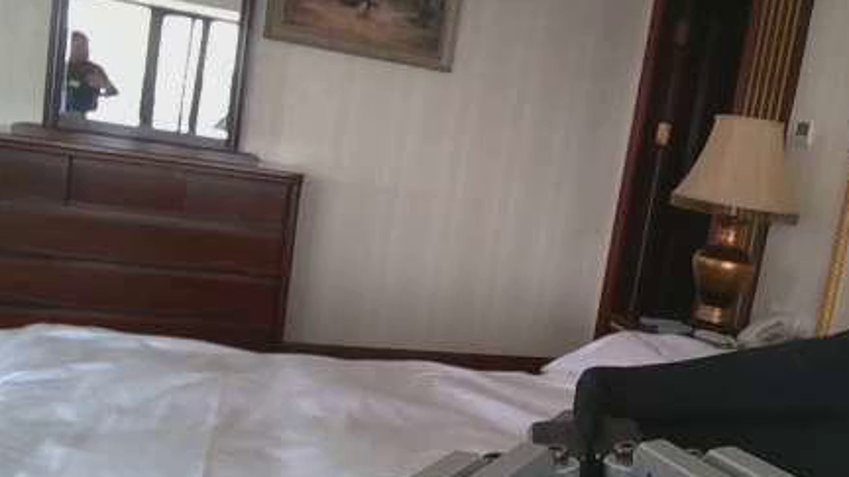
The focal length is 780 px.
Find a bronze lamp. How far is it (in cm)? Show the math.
Position in the image: (735, 181)
Endpoints: (694, 281), (776, 122)
Apparent size = √((776 - 694)² + (281 - 122)²) = 179 px
Physical size ≈ 58.9 cm
Distance = focal length · physical size / apparent size = 780 · 58.9 / 179 = 256.7 cm
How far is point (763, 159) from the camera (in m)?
2.502
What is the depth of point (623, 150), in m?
3.846
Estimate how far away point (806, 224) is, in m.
2.607
